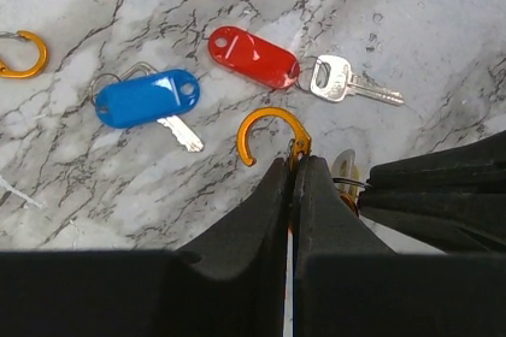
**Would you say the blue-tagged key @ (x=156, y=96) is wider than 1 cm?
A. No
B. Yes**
B

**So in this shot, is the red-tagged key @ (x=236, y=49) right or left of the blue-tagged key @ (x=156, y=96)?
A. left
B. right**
B

